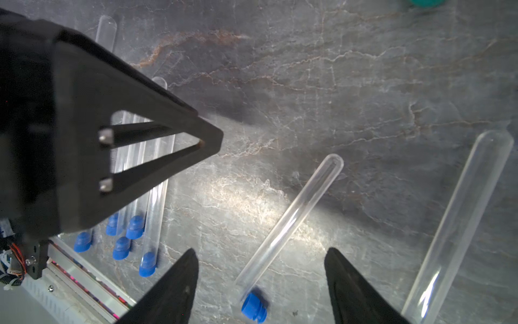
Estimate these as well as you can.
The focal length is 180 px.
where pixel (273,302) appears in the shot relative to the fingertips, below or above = below
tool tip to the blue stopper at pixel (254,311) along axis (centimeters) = 2.2
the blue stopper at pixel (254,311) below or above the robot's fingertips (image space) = below
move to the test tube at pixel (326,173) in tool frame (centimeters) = right: 5.0, up: 1.5 and forward: 5.7
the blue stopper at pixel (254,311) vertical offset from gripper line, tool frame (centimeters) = down: 9.3
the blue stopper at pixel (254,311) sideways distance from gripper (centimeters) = left: 0.6
